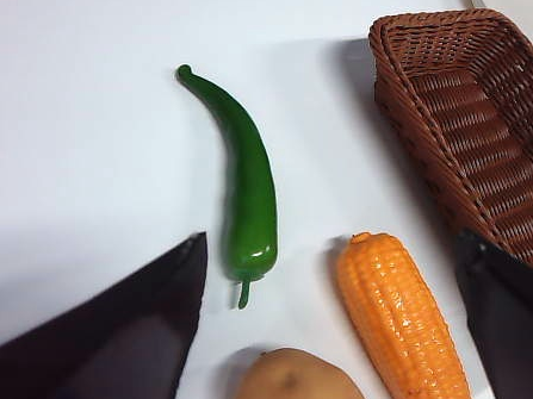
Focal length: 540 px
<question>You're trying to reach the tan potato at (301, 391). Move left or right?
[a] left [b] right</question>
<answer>[a] left</answer>
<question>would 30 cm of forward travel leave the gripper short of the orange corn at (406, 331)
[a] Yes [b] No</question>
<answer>[b] No</answer>
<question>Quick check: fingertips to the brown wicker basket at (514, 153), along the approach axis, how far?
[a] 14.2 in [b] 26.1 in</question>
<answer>[a] 14.2 in</answer>
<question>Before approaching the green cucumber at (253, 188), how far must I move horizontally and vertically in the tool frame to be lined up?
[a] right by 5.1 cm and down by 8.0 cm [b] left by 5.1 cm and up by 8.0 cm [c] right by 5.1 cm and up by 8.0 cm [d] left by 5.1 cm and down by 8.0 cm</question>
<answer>[d] left by 5.1 cm and down by 8.0 cm</answer>
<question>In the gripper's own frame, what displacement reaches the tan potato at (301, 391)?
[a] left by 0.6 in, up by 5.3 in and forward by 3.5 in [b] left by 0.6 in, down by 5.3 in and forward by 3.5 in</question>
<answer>[b] left by 0.6 in, down by 5.3 in and forward by 3.5 in</answer>
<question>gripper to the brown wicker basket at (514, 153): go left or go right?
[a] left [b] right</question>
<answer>[b] right</answer>
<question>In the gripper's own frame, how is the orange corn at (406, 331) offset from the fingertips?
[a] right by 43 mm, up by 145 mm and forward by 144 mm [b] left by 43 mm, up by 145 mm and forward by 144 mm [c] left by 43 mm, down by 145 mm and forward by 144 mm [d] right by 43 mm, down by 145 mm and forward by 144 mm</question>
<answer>[d] right by 43 mm, down by 145 mm and forward by 144 mm</answer>
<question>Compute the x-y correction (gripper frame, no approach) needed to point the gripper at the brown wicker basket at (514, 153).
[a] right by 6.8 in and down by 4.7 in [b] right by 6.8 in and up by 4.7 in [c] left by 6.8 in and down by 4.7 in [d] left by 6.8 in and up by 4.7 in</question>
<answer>[a] right by 6.8 in and down by 4.7 in</answer>
